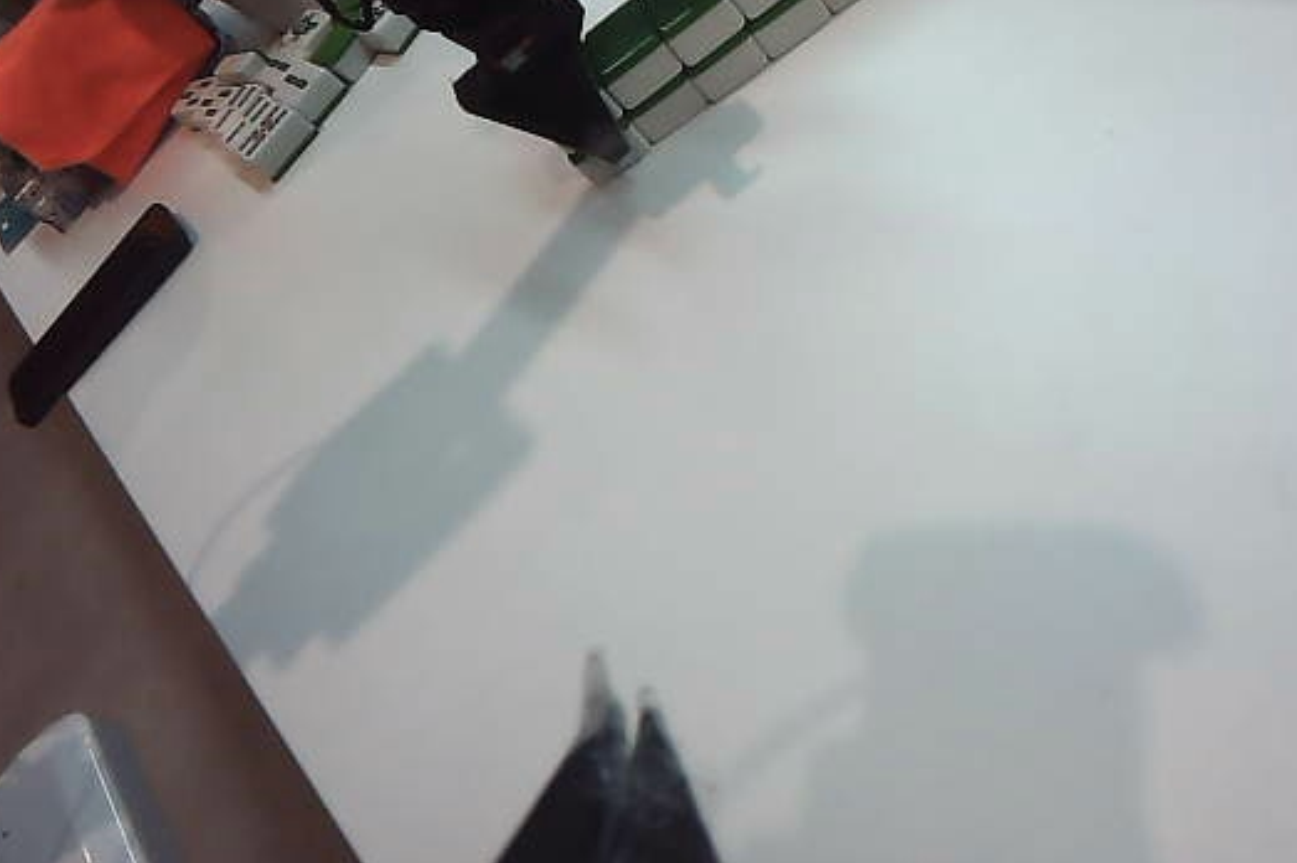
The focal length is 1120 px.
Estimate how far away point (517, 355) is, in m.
0.480
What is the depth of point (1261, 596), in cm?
26.7
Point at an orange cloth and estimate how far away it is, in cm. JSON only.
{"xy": [88, 63], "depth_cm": 84.5}
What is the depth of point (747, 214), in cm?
45.0
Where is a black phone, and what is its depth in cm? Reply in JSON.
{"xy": [97, 311], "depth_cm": 73.8}
